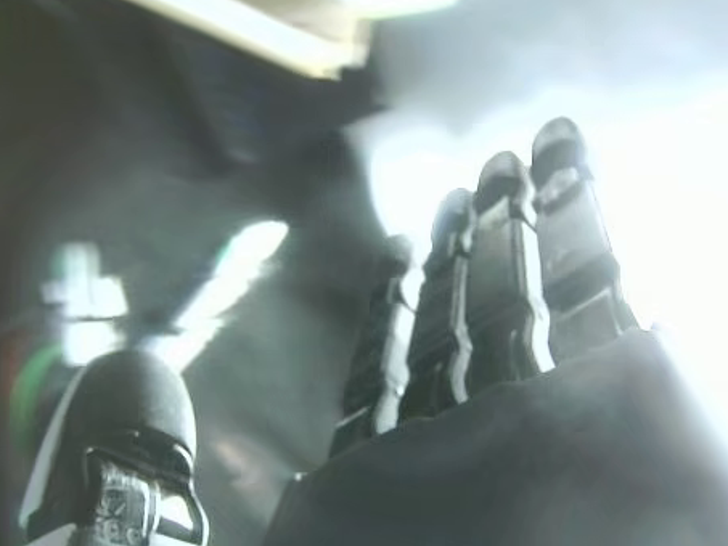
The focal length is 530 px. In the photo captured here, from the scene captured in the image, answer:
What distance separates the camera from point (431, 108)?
57.7 cm

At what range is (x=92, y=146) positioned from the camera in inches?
28.33

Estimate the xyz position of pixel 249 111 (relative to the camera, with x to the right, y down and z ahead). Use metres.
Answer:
(-0.124, -0.175, 0.615)

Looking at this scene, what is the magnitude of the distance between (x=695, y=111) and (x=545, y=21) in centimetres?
14.5

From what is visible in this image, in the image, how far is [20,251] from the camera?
0.744m

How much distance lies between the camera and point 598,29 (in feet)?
1.331

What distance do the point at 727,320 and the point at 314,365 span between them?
0.660 m

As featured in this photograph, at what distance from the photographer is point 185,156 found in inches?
25.45

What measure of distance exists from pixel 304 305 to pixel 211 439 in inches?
11.00

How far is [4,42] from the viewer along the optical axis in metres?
0.672

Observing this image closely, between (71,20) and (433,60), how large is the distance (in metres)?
0.372

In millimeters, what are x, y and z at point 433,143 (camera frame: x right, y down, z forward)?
(76, -141, 593)

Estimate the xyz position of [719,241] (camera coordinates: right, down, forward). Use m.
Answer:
(0.261, -0.024, 0.375)

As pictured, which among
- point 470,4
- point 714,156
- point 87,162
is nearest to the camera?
point 714,156

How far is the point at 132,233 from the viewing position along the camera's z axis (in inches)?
30.18

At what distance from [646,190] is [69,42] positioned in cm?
59.5

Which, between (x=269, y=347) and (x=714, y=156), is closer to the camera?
(x=714, y=156)

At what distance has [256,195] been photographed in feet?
2.593

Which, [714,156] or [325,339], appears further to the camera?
[325,339]

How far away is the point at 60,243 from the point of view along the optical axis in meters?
0.754

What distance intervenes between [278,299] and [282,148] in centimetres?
33.1

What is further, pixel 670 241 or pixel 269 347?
pixel 269 347

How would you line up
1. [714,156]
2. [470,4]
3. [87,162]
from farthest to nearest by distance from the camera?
[87,162] > [470,4] > [714,156]
